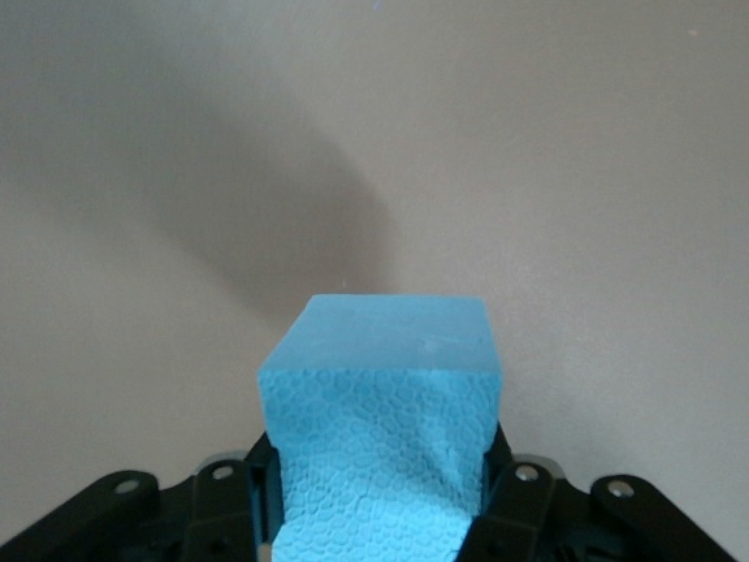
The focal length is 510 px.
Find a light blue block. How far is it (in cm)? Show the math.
Position in the image: (380, 385)
Edge pixels: (267, 428), (496, 428)
Span in the image = 496 - 267 = 229 px
Real span ≈ 5.5 cm
Distance from the camera = focal length · real span / span in the image = 510 · 5.5 / 229 = 12.2 cm
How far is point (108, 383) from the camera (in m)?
0.25
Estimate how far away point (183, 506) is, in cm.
10.9
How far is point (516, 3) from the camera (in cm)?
24.1
